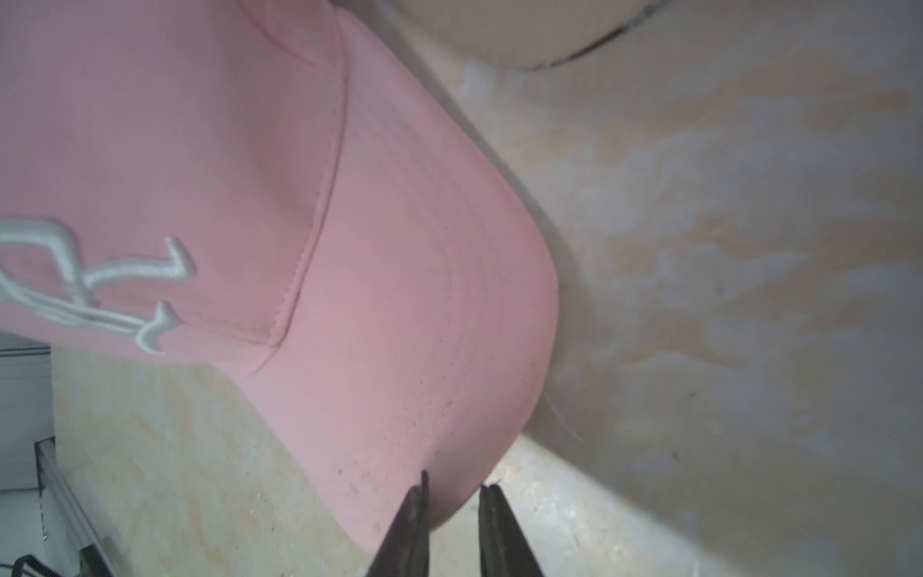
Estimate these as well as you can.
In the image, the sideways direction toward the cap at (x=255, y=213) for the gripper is left.
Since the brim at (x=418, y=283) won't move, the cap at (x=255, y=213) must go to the right in the image to meet it.
